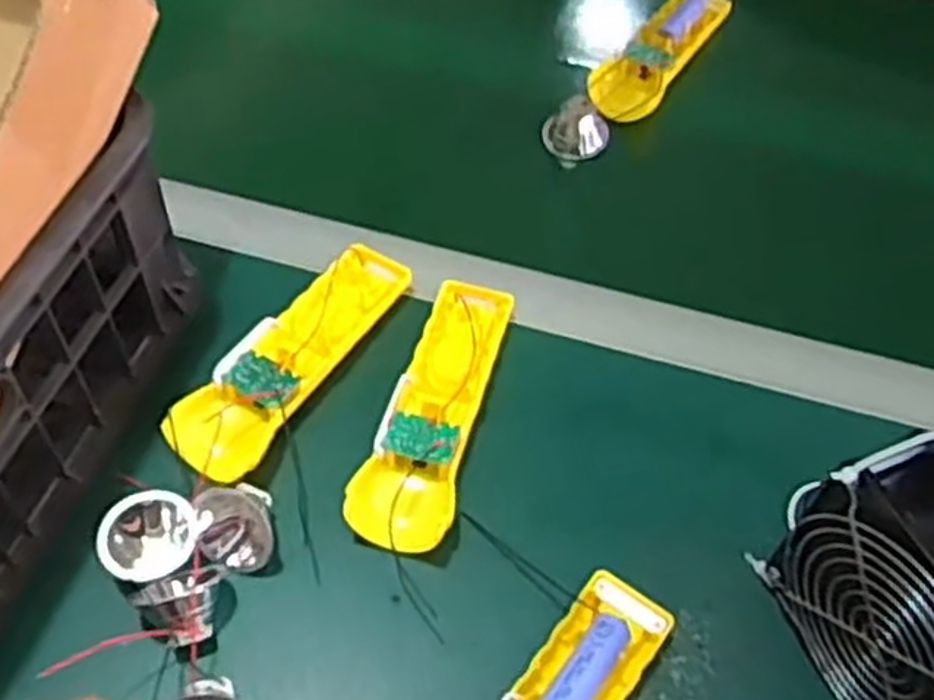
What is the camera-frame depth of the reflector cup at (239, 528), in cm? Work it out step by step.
Opposite edges: (240, 483), (240, 574)
Real size parallel to the image plane ≈ 4.4 cm
Size in pixels = 574 − 483 = 91 px
Focal length ≈ 970 px
Depth = focal length × real size ÷ size in pixels = 970 × 4.4 ÷ 91 = 46.9 cm
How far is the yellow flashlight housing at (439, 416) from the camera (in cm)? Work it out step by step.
Opposite edges: (462, 281), (386, 550)
Real size parallel to the image plane ≈ 15.1 cm
Size in pixels = √((462 − 386)² + (550 − 281)²) = 280 px
Depth = focal length × real size ÷ size in pixels = 970 × 15.1 ÷ 280 = 52.3 cm
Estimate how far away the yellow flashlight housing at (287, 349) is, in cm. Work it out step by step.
Opposite edges: (186, 463), (391, 258)
Real size parallel to the image plane ≈ 16.1 cm
Size in pixels = √((391 − 186)² + (463 − 258)²) = 290 px
Depth = focal length × real size ÷ size in pixels = 970 × 16.1 ÷ 290 = 53.9 cm
